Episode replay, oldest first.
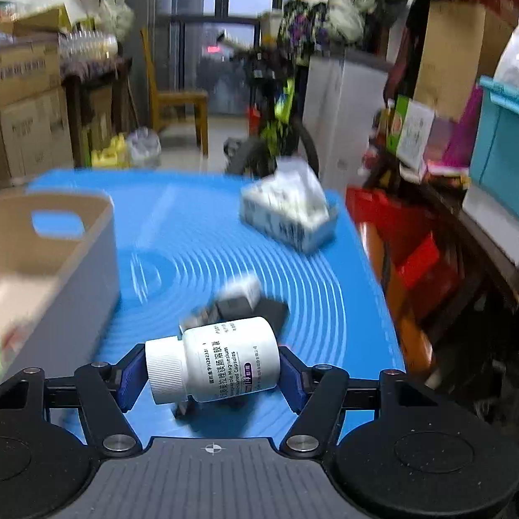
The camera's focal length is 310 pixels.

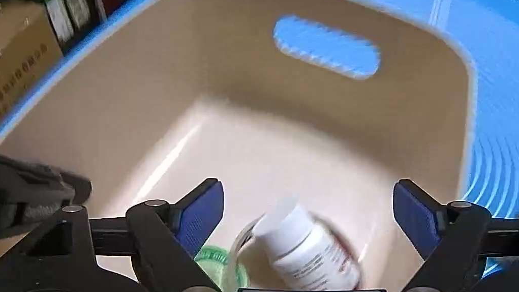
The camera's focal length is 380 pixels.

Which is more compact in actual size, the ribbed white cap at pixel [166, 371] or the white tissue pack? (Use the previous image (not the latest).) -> The ribbed white cap.
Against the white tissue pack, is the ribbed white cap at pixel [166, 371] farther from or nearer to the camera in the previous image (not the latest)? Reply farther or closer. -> Closer.
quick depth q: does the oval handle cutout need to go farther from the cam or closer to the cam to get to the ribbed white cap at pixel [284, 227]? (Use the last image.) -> Closer.
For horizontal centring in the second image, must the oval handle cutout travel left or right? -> Left.
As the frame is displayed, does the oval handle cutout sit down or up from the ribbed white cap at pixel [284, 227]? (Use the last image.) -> Up.
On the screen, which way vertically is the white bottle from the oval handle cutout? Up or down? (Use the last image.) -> Down.
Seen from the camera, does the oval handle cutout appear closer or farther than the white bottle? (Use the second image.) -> Farther.
